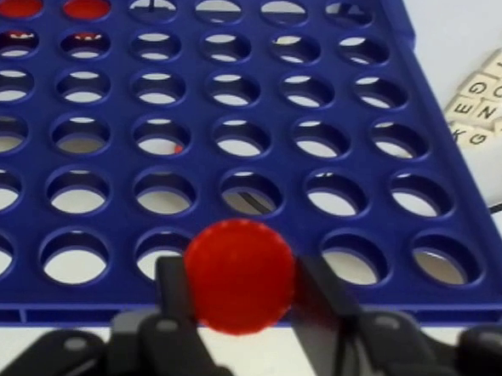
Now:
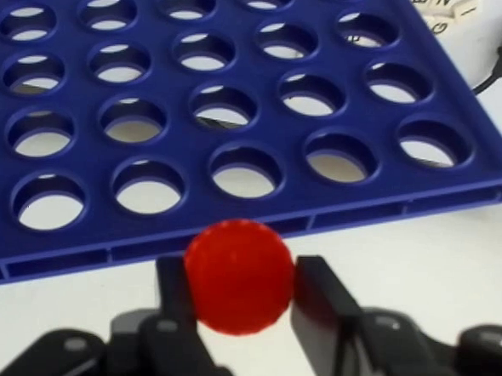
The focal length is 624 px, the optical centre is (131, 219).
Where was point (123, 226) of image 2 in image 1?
[140, 292]
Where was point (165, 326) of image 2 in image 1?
on the gripper
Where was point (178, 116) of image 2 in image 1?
[207, 194]
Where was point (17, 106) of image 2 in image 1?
[61, 162]
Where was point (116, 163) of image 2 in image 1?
[143, 230]
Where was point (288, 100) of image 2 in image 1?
[312, 196]
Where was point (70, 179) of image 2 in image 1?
[97, 239]
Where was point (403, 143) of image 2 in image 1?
[416, 254]
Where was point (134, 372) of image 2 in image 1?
on the gripper
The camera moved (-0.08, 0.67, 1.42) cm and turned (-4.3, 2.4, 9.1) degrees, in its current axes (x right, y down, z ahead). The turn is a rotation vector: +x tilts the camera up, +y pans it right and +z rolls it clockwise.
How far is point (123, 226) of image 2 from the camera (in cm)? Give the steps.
Match in image 1: (140, 292)
Lens distortion: small
Corrected for the turn = (140, 292) rotated by (4.3, -2.4, -9.1) degrees = (122, 245)
Disparity in y = 245 - 226 = 19 px
Pixels from centre = 245 - 219 = 26 px
Depth = (focal length · move down - pixels from centre · move ahead) / disparity = (624 · 0.67 - 26 · 1.42) / 19 = (418.08 - 36.92) / 19 = 381.16 / 19 = 20.1 cm
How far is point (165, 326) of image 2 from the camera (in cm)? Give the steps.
Match in image 1: it moves with the camera, so can't triangulate
Depth ≈ 12.5 cm
